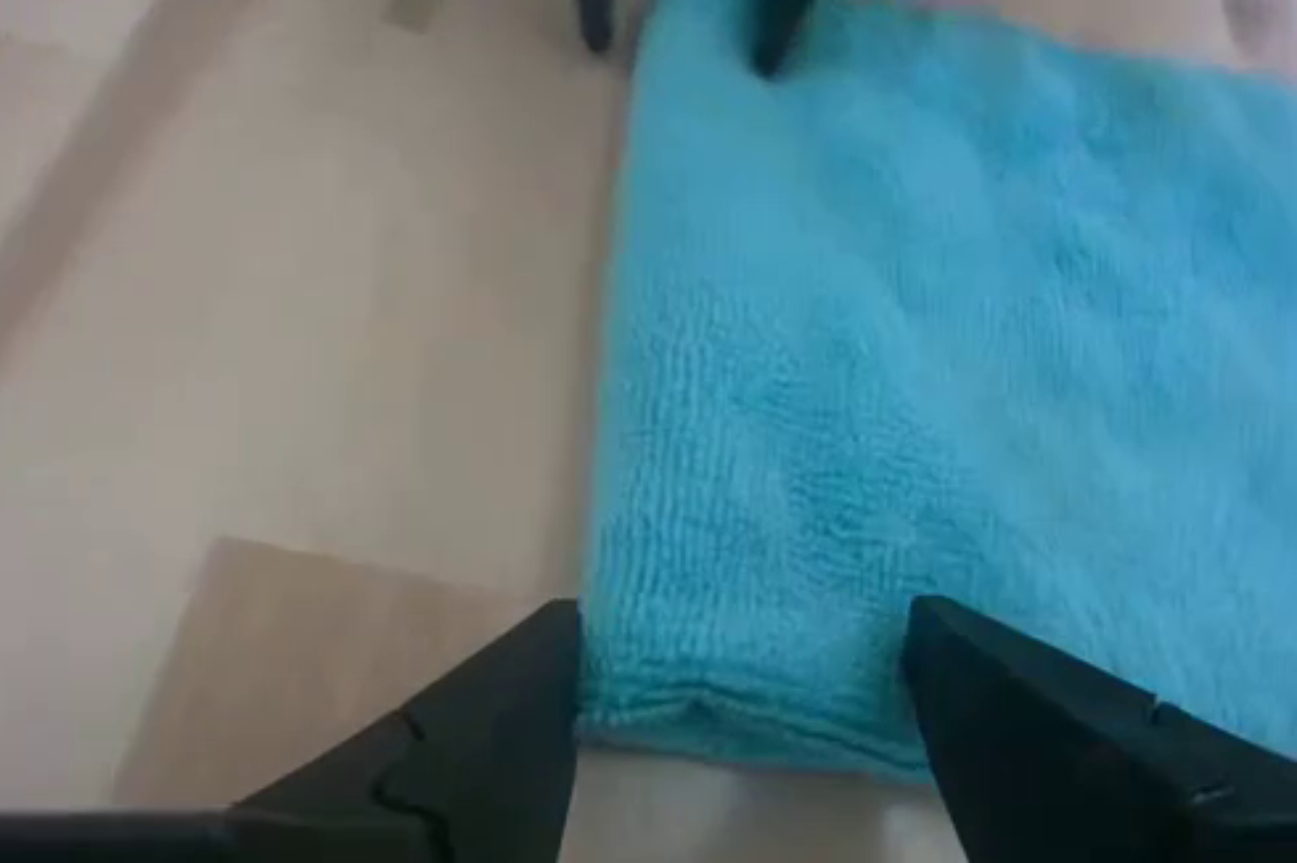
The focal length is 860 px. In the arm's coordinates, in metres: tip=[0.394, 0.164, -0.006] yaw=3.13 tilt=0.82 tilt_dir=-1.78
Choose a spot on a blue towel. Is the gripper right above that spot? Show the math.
Blue towel: at (1060, 329)
Spot straight below the gripper: (745, 627)
Offset right in the picture ≈ 0.056 m
Offset up in the picture ≈ 0.055 m
Picture right, in the arm's axes = (cos(yaw), sin(yaw)) = (cos(3.13), sin(3.13)) = (-1.000, 0.012)
Picture up, in the arm's axes = (-sin(yaw), cos(yaw)) = (-0.012, -1.000)
Move = offset right × picture right + offset up × picture up = 0.056 × (-1.000, 0.012) + 0.055 × (-0.012, -1.000) = (-0.057, -0.054) m
Target = tip + move = (0.394, 0.164) + (-0.057, -0.054) = (0.337, 0.110) m
Length of the move = √((-0.057)² + (-0.054)²) = 0.079 m
Lined up (within 0.02 m)? 0.079 ≥ 0.02, so no
